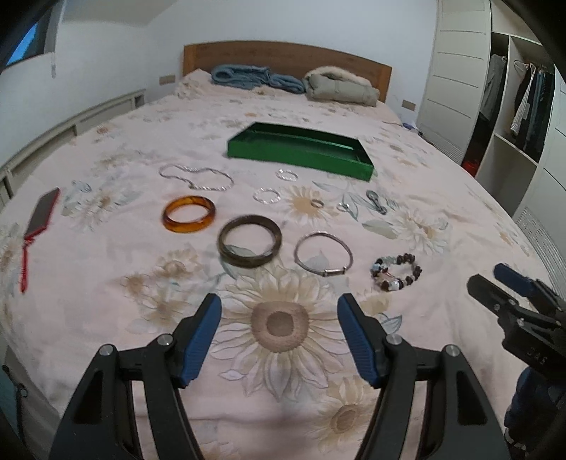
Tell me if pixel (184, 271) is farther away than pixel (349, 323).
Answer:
Yes.
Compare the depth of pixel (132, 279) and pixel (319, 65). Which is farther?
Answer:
Pixel (319, 65).
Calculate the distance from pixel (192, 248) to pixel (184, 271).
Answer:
0.032 m.
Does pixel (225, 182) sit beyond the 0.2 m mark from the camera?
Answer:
Yes.
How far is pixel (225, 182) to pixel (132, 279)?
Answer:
0.214 m.
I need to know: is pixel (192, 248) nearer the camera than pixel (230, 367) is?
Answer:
No.
